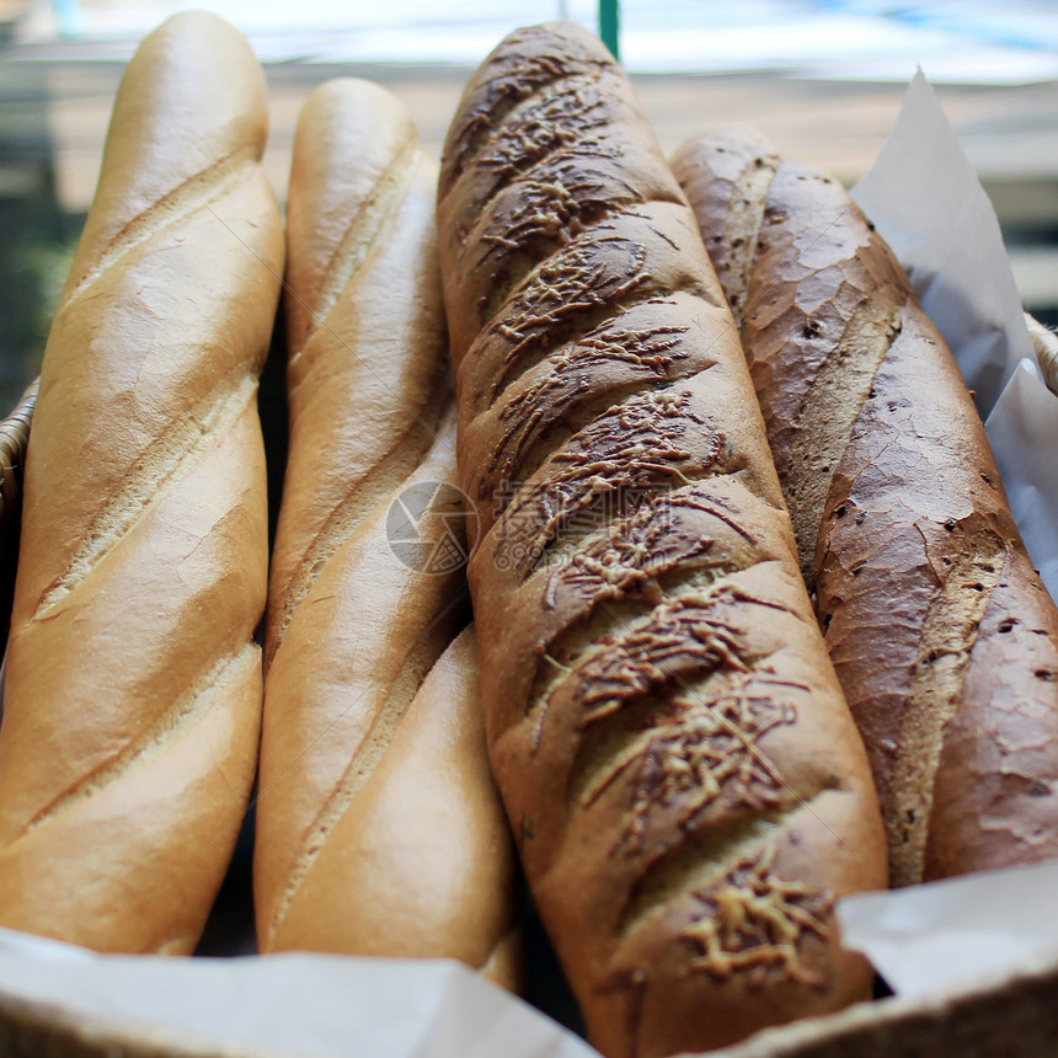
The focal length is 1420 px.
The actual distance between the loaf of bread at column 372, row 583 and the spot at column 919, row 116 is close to 0.276 m.
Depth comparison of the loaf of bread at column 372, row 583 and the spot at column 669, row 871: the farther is the loaf of bread at column 372, row 583.
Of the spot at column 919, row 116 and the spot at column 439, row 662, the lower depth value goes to the spot at column 439, row 662.
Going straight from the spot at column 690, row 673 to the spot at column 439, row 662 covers 0.094 m.
